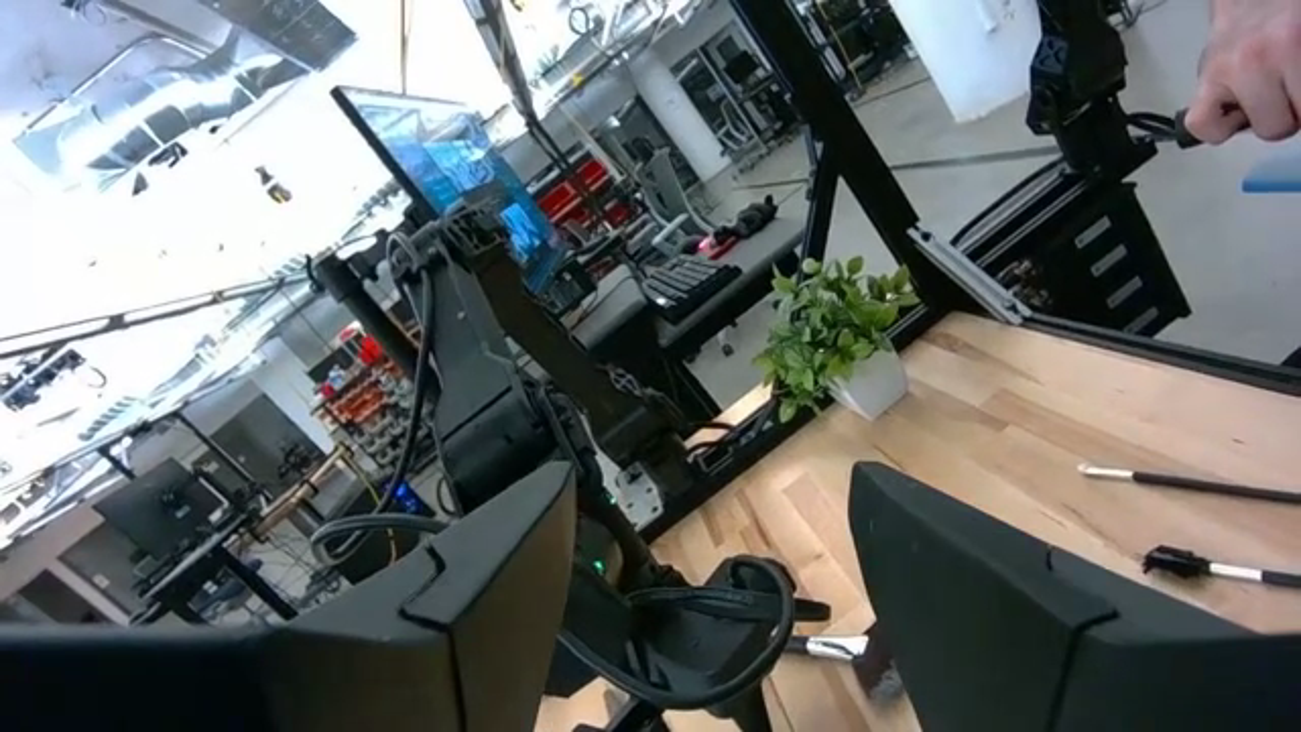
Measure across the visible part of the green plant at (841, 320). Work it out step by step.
True size: about 15.8 cm
Edges: (756, 358), (912, 289)
Size in pixels = sqrt((912 - 756)^2 + (358 - 289)^2) = 171 px
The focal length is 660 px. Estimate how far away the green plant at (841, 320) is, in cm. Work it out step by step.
Depth = focal length * true size / size in pixels = 660 * 15.8 / 171 = 61.0 cm
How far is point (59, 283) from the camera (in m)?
3.827
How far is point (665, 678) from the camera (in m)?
0.321
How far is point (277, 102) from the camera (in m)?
4.161
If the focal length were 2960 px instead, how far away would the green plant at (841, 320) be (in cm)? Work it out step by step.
Depth = focal length * true size / size in pixels = 2960 * 15.8 / 171 = 273.5 cm
